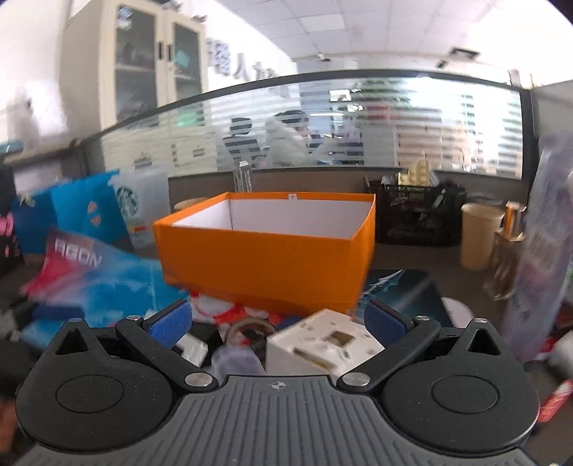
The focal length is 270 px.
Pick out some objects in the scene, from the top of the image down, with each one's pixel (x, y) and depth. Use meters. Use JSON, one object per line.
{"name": "white cabinet", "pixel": [121, 60], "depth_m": 0.844}
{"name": "blue bag", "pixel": [88, 207], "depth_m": 0.548}
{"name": "black plastic basket", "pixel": [405, 215], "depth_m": 0.458}
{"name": "brown paper cup", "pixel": [480, 222], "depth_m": 0.312}
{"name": "orange box", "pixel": [301, 254], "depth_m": 0.265}
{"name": "blue plastic bag", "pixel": [109, 284], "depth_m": 0.410}
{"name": "white box", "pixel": [327, 341], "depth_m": 0.198}

